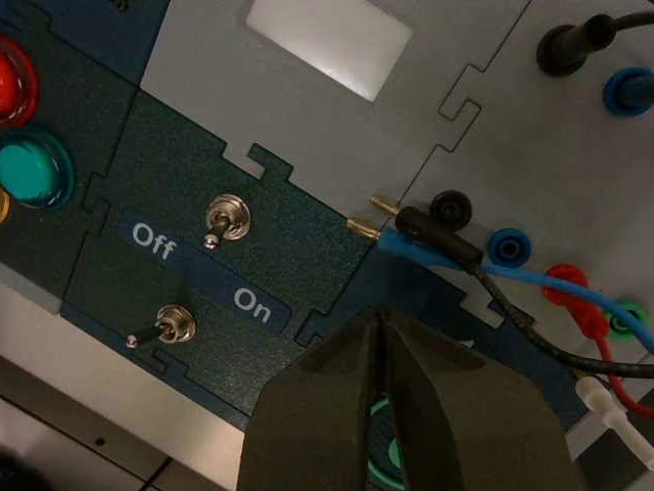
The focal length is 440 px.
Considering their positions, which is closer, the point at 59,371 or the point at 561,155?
the point at 561,155

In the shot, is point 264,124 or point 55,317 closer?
point 264,124

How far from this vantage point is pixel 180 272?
0.177 m

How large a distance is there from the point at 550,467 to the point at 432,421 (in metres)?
0.020

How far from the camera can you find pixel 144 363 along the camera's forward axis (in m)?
0.196

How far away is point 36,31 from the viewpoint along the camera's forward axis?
6.29 inches

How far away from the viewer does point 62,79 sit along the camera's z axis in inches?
6.42

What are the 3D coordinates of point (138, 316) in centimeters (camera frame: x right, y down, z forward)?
(-7.9, 3.0, 18.9)

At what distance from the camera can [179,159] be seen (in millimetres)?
162

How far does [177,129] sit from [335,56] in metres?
0.063

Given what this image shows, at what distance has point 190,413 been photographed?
0.316m

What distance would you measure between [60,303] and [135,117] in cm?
9.4

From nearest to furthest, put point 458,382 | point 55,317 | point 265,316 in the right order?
1. point 458,382
2. point 265,316
3. point 55,317

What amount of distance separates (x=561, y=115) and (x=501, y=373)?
8.6 cm

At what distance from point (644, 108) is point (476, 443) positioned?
0.110m

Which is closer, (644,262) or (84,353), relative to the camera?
(644,262)

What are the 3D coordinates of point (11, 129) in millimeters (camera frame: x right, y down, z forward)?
(-121, -45, 173)

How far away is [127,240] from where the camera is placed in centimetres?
17.8

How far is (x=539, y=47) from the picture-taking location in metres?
0.122

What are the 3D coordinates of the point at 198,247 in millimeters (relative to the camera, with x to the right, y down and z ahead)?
(-49, 1, 171)

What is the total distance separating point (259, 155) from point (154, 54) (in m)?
0.049

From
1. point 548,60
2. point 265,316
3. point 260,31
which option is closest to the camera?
point 548,60

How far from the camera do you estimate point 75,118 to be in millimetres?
167
